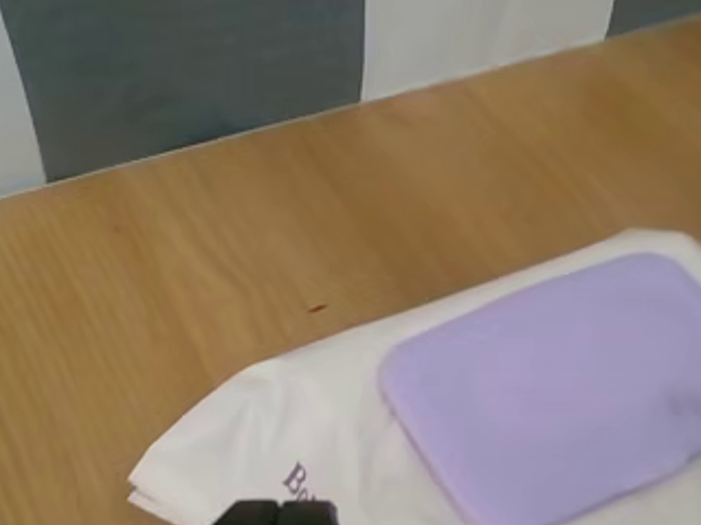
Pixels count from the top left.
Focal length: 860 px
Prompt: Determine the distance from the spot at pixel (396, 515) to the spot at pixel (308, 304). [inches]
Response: 5.6 inches

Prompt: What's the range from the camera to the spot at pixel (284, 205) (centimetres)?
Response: 38.1 centimetres

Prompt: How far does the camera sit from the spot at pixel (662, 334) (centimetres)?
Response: 25.4 centimetres

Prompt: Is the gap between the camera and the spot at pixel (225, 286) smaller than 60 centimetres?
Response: yes

